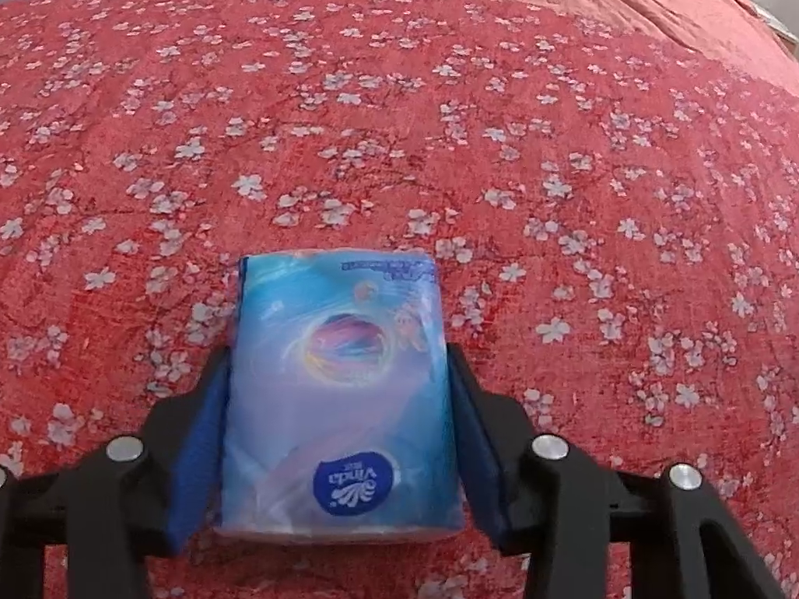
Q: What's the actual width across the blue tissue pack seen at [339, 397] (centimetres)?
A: 4.9 centimetres.
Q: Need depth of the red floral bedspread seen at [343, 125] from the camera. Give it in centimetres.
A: 19.5 centimetres.
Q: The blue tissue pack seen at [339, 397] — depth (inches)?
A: 3.9 inches.
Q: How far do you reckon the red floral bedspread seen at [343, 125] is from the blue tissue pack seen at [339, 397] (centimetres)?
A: 12.7 centimetres.
